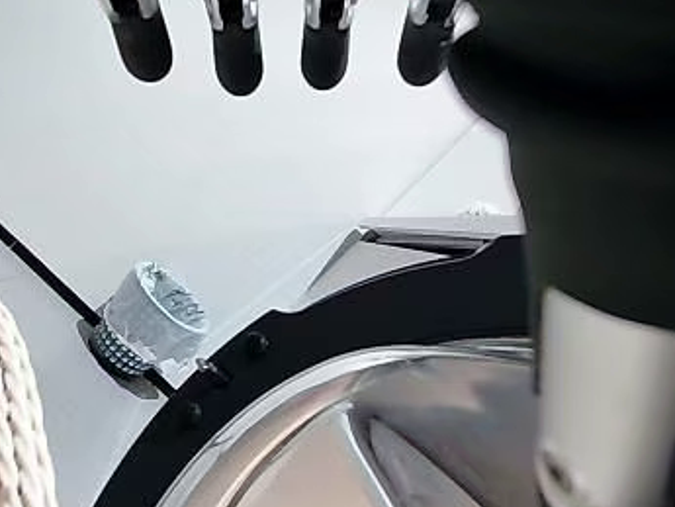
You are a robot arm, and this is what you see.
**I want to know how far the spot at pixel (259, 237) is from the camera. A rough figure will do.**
5 ft.

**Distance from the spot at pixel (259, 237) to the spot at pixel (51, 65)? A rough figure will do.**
2 ft.

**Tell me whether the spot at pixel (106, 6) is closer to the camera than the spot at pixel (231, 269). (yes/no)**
Yes.

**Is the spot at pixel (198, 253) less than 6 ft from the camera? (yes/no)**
Yes.

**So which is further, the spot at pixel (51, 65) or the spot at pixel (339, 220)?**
The spot at pixel (339, 220).

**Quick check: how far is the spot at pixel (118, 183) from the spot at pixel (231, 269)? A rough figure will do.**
1 ft.

